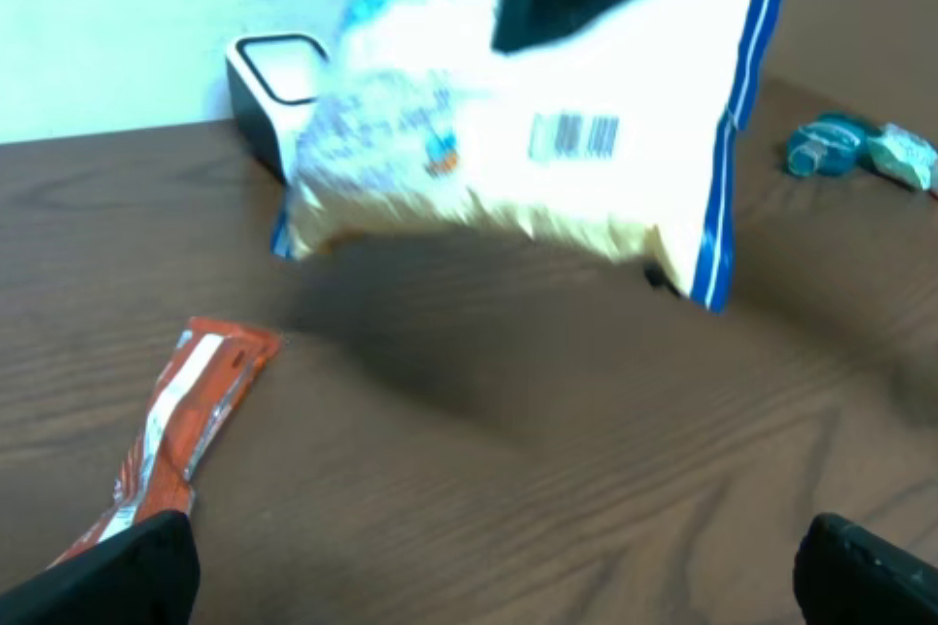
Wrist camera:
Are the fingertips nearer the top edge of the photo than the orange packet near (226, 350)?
no
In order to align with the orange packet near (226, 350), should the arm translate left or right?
left
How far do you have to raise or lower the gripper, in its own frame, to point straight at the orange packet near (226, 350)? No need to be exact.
down: 98 mm
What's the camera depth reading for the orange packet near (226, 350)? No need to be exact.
357 mm
